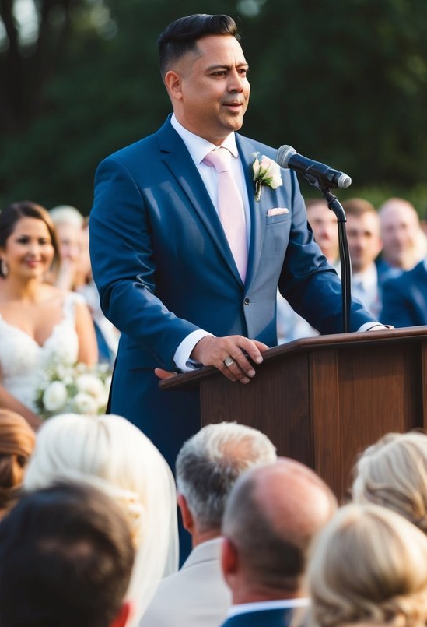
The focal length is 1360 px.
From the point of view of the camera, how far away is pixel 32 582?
2.10 metres

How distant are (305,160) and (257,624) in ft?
6.49

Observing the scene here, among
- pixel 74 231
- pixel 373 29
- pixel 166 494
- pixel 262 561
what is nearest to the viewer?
pixel 262 561

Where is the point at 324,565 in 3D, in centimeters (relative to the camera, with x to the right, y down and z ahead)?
(19, 43, 230)

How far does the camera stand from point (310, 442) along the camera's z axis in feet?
12.7

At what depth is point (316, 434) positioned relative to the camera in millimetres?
3855

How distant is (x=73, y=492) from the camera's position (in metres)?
2.23

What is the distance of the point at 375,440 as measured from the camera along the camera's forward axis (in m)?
4.08

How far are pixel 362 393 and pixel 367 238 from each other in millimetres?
5802

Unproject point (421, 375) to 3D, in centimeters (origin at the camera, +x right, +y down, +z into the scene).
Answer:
(63, 19, 413)

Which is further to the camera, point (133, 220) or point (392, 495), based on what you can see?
point (133, 220)

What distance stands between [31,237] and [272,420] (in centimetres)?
369

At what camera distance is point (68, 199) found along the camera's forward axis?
2445cm

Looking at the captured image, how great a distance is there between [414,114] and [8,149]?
7384 millimetres

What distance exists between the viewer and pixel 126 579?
7.19 ft

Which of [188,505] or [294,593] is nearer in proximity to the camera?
[294,593]

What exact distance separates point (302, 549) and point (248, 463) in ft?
2.18

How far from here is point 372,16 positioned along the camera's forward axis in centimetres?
2316

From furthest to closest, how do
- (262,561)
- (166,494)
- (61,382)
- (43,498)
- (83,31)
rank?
(83,31) > (61,382) > (166,494) > (262,561) > (43,498)

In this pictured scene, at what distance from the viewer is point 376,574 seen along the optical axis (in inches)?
90.5

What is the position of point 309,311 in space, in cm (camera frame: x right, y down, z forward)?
(34, -1, 482)

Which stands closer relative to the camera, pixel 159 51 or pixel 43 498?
pixel 43 498

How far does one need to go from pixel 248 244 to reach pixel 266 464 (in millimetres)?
1951
